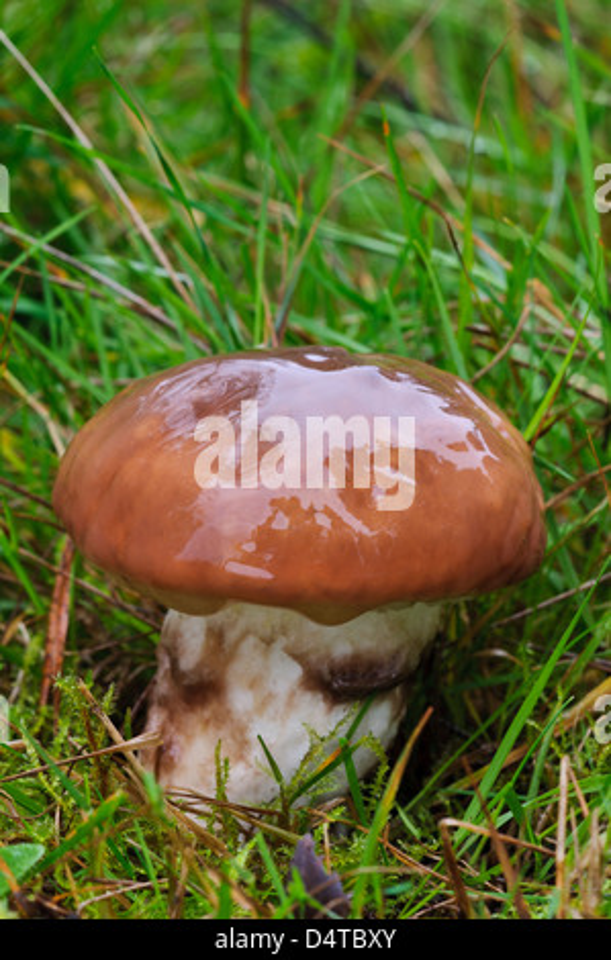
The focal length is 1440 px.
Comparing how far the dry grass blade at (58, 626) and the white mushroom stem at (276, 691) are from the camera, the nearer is the white mushroom stem.
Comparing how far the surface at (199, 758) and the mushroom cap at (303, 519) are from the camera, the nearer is the mushroom cap at (303, 519).
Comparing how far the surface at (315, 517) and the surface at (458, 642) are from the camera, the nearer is the surface at (315, 517).
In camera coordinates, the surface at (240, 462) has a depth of 21 cm.
